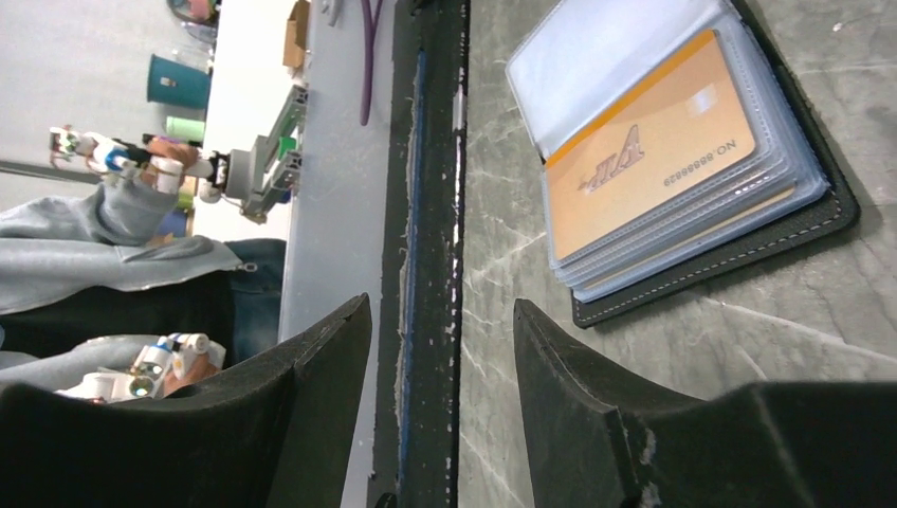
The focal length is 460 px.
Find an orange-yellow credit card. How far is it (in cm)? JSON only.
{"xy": [671, 134], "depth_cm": 15.8}
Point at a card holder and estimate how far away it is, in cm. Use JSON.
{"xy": [829, 216], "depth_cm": 12.5}
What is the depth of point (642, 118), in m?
0.17
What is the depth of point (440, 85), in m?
0.35
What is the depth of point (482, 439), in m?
0.26
